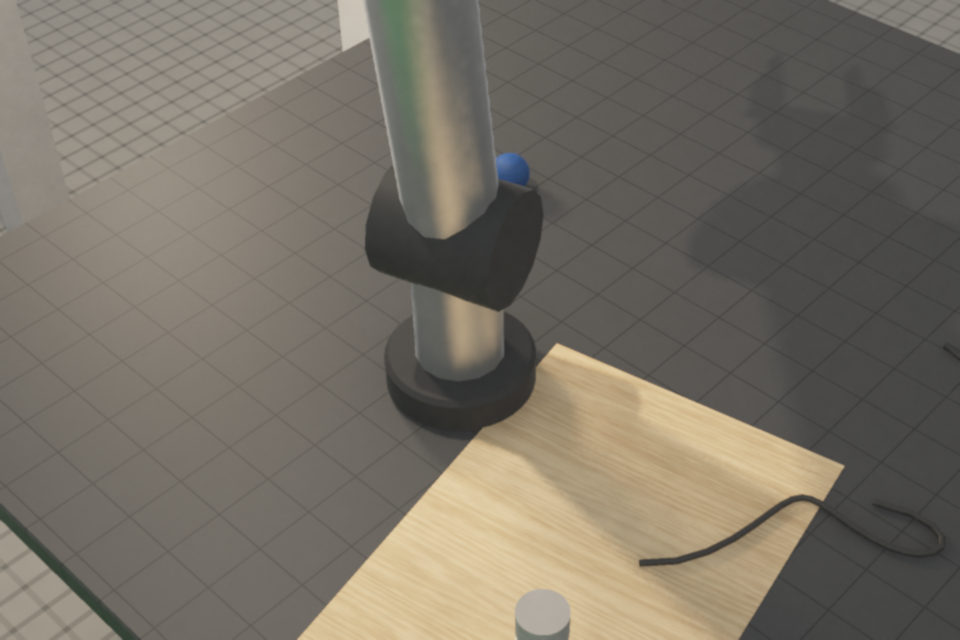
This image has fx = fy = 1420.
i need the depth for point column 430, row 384 about 1.16 m
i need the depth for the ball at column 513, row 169 about 1.38 m
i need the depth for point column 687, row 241 about 1.35 m
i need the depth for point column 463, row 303 about 1.11 m
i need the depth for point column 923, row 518 about 1.09 m
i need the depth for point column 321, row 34 about 3.13 m
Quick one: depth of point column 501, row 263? about 1.07 m
